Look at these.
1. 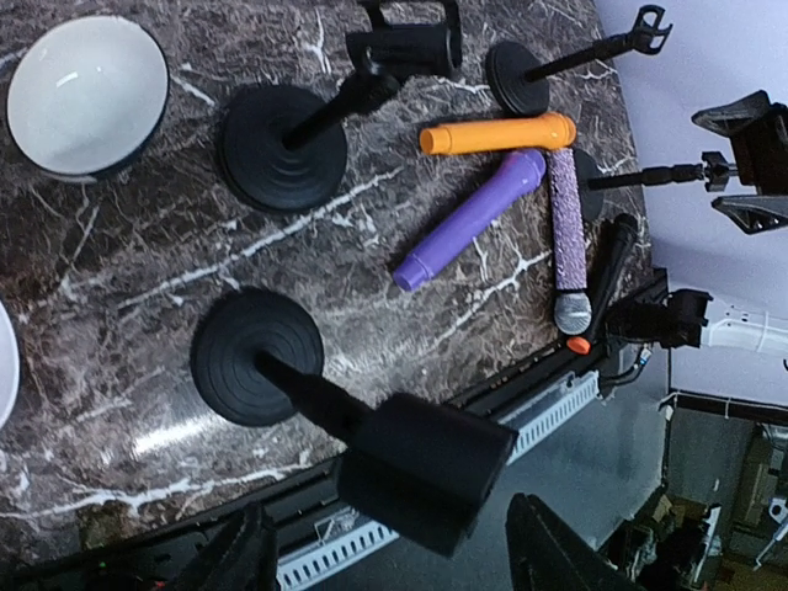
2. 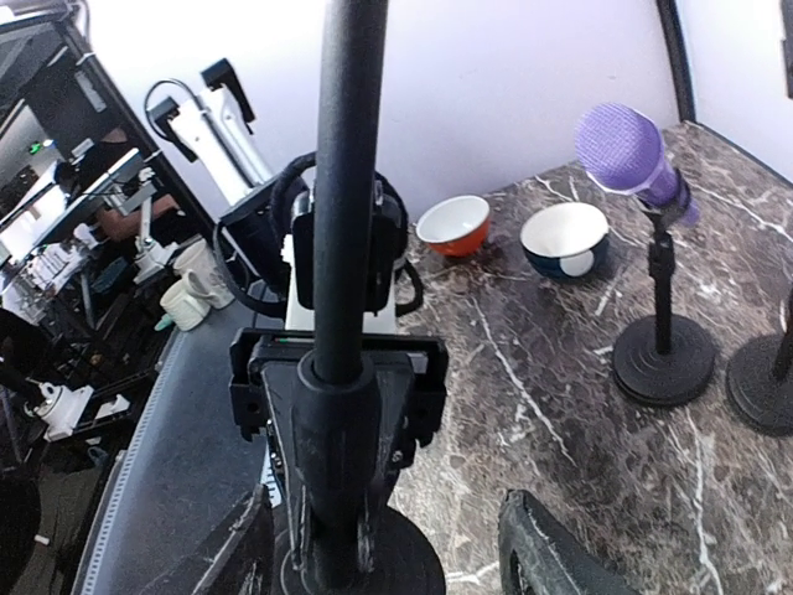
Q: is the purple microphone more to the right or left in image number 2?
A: right
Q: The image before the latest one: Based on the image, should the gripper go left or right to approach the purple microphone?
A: right
